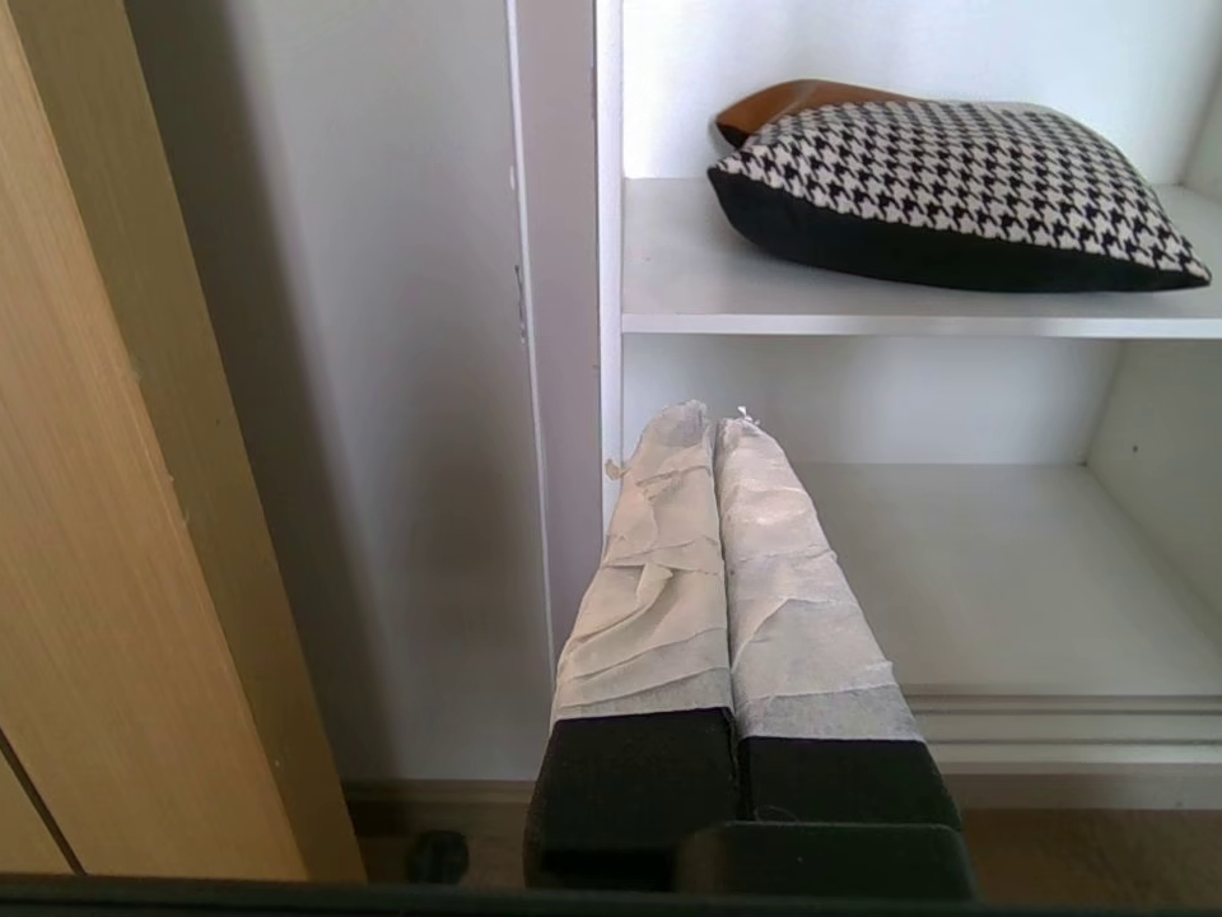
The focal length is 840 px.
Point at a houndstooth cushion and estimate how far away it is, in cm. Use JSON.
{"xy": [965, 195], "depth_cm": 70.0}
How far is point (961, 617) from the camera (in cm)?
102.7
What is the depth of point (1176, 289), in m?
0.689
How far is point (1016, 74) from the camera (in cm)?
101.8
